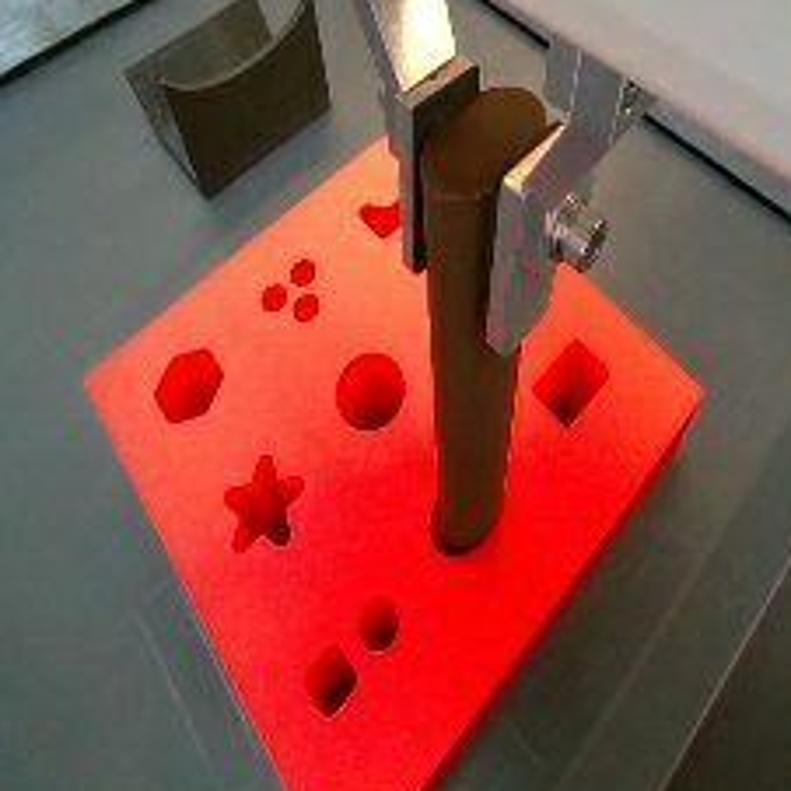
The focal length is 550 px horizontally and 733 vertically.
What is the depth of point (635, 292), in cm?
35.9
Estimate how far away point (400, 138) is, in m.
0.13
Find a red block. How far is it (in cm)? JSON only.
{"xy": [292, 498], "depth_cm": 26.5}
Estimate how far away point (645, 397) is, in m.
0.27
